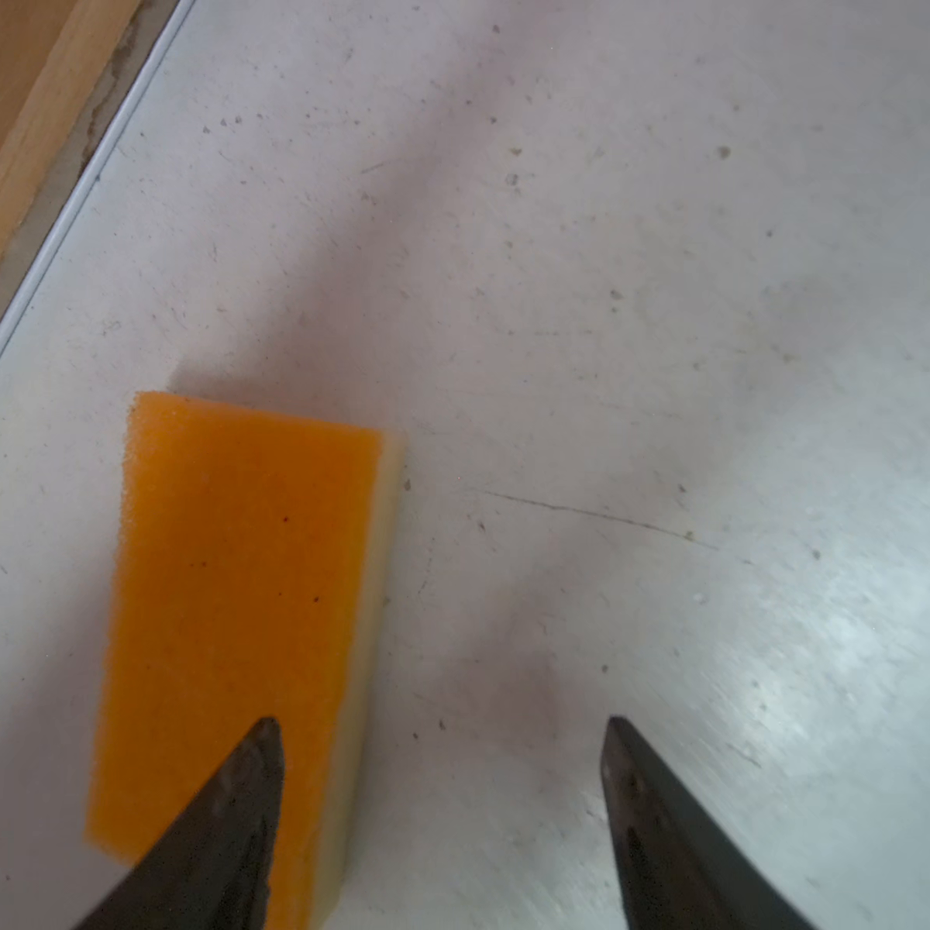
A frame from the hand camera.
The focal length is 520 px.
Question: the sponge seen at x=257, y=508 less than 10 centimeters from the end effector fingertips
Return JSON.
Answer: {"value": true}

